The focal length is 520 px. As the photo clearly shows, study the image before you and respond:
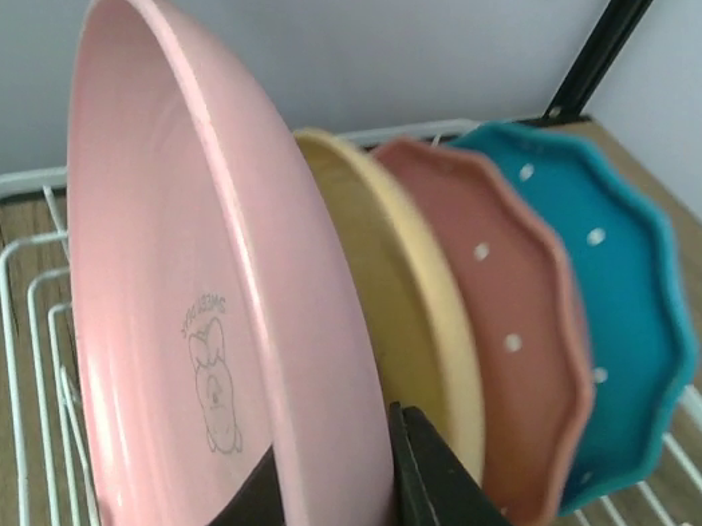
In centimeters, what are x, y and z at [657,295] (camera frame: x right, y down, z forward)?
(12.5, 1.3, 21.2)

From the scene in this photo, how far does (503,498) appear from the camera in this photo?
21.6 centimetres

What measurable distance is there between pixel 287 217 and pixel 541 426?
0.17 m

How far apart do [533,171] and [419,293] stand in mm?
138

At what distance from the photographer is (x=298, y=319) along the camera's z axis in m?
0.07

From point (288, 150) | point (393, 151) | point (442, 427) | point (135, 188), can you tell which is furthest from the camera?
point (393, 151)

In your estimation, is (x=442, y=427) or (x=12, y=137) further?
(x=12, y=137)

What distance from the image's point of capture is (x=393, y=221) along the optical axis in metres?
0.16

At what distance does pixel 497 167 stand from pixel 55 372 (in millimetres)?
281

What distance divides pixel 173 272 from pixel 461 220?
12.5 cm

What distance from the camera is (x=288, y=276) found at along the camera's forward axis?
0.07 m

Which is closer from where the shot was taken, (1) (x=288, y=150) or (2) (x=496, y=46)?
(1) (x=288, y=150)

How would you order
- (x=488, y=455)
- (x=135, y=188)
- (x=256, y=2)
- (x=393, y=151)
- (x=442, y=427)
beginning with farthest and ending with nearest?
(x=256, y=2), (x=393, y=151), (x=488, y=455), (x=135, y=188), (x=442, y=427)

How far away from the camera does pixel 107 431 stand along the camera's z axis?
0.662 feet

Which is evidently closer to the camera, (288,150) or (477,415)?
(288,150)

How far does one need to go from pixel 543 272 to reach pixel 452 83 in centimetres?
43.5

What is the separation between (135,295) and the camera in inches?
7.80

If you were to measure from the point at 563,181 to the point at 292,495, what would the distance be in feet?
0.73

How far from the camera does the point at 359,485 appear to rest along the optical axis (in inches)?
2.66

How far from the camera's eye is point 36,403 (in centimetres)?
29.9

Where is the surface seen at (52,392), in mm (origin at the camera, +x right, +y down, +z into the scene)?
(-175, 76, 305)

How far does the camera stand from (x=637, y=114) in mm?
605

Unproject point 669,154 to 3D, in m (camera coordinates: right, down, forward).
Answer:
(0.358, -0.122, 0.581)
